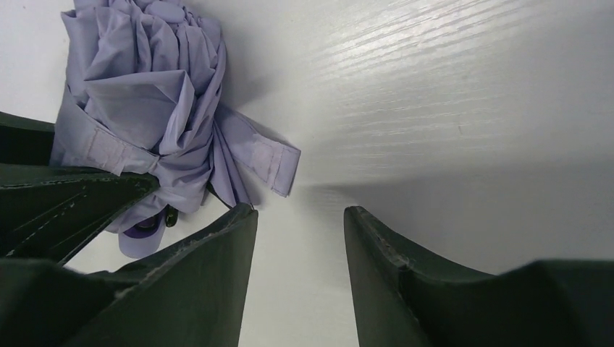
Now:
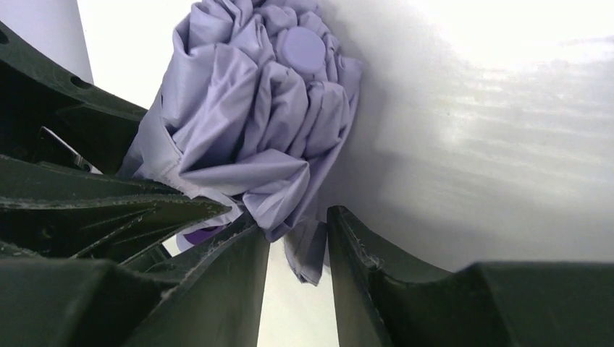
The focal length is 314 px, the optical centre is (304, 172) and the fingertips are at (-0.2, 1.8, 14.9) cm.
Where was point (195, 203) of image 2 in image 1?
[122, 180]
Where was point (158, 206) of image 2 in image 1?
[88, 189]
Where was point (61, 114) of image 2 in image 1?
out of view
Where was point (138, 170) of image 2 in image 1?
[63, 161]
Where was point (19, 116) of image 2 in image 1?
out of view
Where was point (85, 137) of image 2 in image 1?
[3, 158]
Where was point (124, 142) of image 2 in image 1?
[45, 152]
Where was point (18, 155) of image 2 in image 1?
out of view
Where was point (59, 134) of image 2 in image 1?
out of view
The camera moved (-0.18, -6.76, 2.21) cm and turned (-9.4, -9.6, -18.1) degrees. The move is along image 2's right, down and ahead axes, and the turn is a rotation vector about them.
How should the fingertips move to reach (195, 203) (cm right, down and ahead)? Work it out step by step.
In image 1: (122, 180)
Lens distortion: small
Corrected for the turn = (122, 180) rotated by (9.4, 9.6, 18.1) degrees = (197, 84)
Parallax in y = 84 − 203 = -119 px
Pixels from centre = 84 − 172 = -88 px
Depth = (focal length × move down − pixels from centre × move ahead) / parallax = (314 × (-6.76) − (-88) × 2.21) / (-119) = (-2122.64 − (-194.48)) / (-119) = -1928.16 / (-119) = 16.2 cm
Right of the camera = (x − centre x) × depth / focal length = (195 − 304) × 16.2 / 314 = -5.6 cm
Down from the camera = (y − centre y) × depth / focal length = (203 − 172) × 16.2 / 314 = 1.6 cm
From the fingertips = (right, down, depth) − fingertips = (-5.6, 1.6, 16.2) − (-0.2, 1.8, 14.9) = (-5.4, -0.2, 1.3) cm
Between the fingers? no
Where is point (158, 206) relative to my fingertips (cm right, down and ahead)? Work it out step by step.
In image 1: (88, 189)
Lens distortion: small
Corrected for the turn = (88, 189) rotated by (9.4, 9.6, 18.1) degrees = (167, 83)
Parallax in y = 83 − 206 = -123 px
Pixels from centre = 83 − 172 = -89 px
Depth = (focal length × move down − pixels from centre × move ahead) / parallax = (314 × (-6.76) − (-89) × 2.21) / (-123) = (-2122.64 − (-196.69)) / (-123) = -1925.95 / (-123) = 15.7 cm
Right of the camera = (x − centre x) × depth / focal length = (158 − 304) × 15.7 / 314 = -7.3 cm
Down from the camera = (y − centre y) × depth / focal length = (206 − 172) × 15.7 / 314 = 1.7 cm
From the fingertips = (right, down, depth) − fingertips = (-7.3, 1.7, 15.7) − (-0.2, 1.8, 14.9) = (-7.1, -0.1, 0.8) cm
Between the fingers? no
